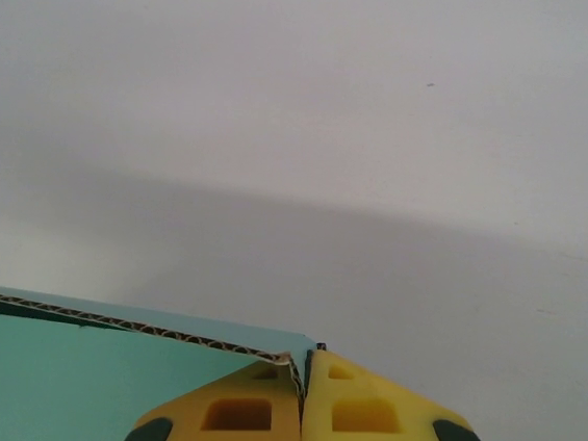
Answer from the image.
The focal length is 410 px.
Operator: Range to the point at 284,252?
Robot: approx. 23 cm
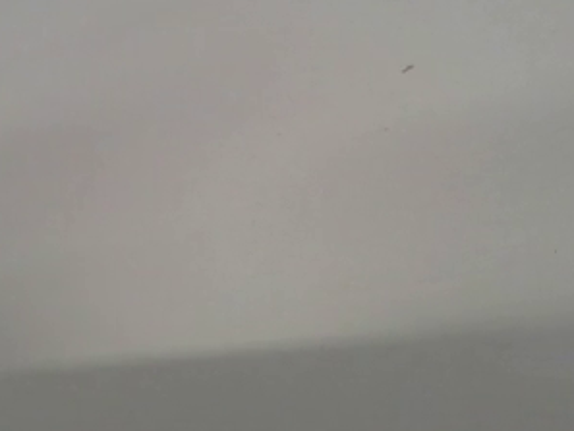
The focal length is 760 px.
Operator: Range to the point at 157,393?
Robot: approx. 23 cm
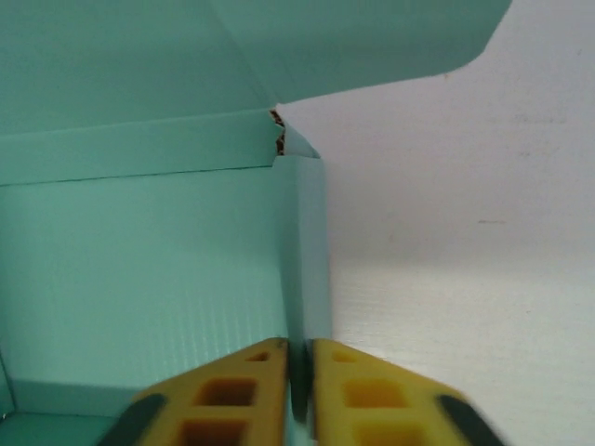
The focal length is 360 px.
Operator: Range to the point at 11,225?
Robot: approx. 15 cm
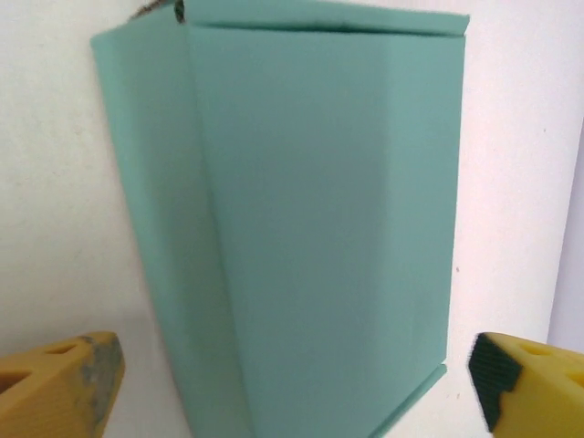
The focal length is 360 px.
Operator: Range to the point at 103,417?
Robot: approx. 9 cm
